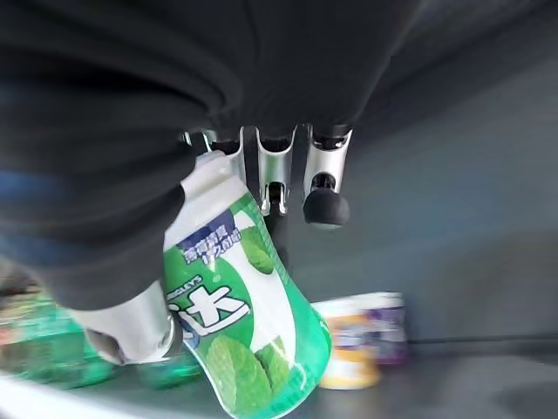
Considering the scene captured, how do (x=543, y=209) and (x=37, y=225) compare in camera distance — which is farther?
(x=543, y=209)

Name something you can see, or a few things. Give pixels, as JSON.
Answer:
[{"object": "tub", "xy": [249, 328]}]

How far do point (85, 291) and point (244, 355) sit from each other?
56mm

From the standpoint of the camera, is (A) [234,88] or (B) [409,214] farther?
(B) [409,214]

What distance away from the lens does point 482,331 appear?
0.316 metres

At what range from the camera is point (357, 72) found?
0.061 meters

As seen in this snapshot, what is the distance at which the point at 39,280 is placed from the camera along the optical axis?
0.061 meters

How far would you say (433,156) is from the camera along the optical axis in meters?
0.359

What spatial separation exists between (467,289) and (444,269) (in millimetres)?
32

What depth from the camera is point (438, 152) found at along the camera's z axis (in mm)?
355

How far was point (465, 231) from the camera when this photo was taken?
1.082 ft

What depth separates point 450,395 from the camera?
233 mm

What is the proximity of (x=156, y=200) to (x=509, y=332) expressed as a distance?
39.7 centimetres

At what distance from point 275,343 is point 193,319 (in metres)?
0.030

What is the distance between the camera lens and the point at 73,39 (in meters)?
0.037

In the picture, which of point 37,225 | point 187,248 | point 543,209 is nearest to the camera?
point 37,225

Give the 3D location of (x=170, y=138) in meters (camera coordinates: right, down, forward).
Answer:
(-0.020, -0.018, 0.058)

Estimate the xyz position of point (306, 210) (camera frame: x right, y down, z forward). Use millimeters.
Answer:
(20, -6, 131)
